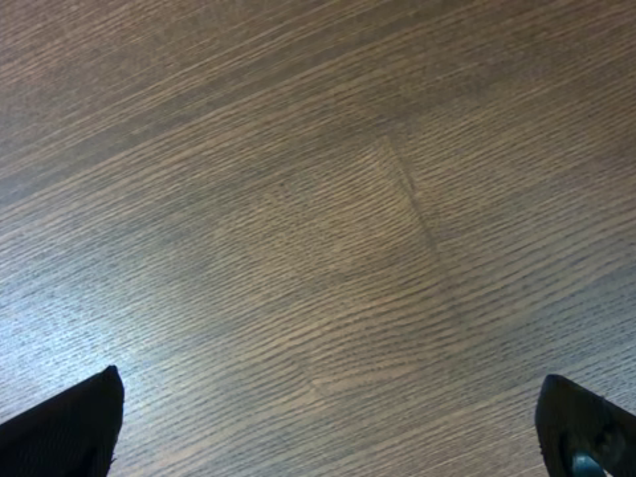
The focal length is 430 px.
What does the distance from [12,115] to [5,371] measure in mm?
125

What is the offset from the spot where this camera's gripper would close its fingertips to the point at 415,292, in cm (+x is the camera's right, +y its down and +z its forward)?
(4.2, -1.0, 9.9)

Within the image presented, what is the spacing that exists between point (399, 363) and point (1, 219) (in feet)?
0.670

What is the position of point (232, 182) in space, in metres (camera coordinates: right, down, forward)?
(-0.040, -0.027, 0.205)

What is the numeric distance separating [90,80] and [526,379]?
0.822 ft

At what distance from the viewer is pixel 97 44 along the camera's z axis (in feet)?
0.705

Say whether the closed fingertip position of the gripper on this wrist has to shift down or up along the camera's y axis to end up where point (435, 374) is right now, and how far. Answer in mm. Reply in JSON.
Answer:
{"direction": "down", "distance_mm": 26}

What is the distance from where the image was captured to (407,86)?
200 mm

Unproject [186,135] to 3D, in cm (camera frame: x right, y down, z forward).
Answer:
(-6.3, -4.9, 20.8)

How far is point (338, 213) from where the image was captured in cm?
19.9

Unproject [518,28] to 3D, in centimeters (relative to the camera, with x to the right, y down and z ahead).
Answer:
(9.4, -9.9, 19.8)

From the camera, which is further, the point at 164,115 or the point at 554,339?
the point at 164,115

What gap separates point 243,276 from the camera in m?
0.202

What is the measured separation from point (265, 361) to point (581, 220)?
0.157 meters

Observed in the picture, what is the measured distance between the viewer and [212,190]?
0.674ft

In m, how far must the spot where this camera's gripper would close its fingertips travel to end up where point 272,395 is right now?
0.111

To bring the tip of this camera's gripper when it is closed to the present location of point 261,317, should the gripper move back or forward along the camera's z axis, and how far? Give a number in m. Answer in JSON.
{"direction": "forward", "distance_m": 0.105}

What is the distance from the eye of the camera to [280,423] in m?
0.196

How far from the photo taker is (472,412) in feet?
0.619

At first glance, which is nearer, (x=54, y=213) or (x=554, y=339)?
(x=554, y=339)

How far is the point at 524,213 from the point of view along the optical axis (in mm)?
192

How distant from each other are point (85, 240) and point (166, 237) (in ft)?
0.132

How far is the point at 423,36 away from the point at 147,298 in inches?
7.09

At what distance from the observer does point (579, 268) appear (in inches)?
7.42
